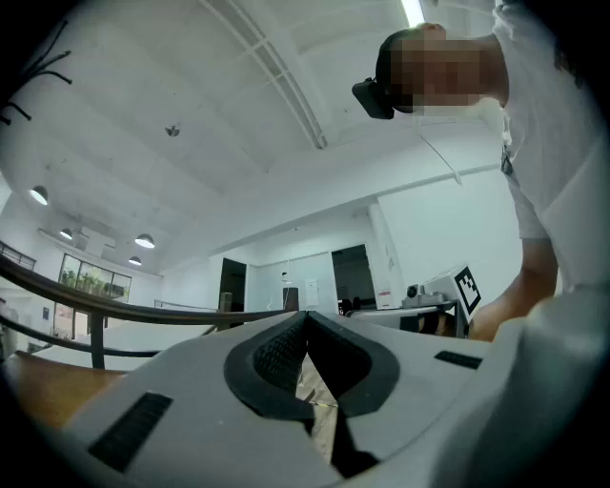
The spot at column 259, row 276 vs the spot at column 189, row 156: is the first one farther from the camera? Format: JSON
=> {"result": true}
Looking at this photo, what's the depth of the spot at column 323, row 193? Report lengths in meters. No need to be exact. Format: JSON
=> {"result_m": 2.2}
Give the depth of the spot at column 174, row 203 relative to the camera. Report lengths in meters. No need to be exact. Format: JSON
=> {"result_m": 3.5}
Which one is less deep in the scene, the spot at column 258, row 274 or the spot at column 197, row 219? Format: JSON
=> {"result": "spot at column 197, row 219"}
At what distance from the camera does the spot at column 279, row 206 appear? Report lengths in meters. No need to be exact. Format: JSON
=> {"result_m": 2.5}
In the actual world, the spot at column 189, row 156 is how far from the spot at column 258, row 274? Report lengths in meters. No need to be exact. Format: JSON
=> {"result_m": 4.2}
How far is the spot at column 259, row 276 from the spot at column 323, row 193? Report lengths in meters. No need to be exact. Format: JSON
=> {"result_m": 4.0}
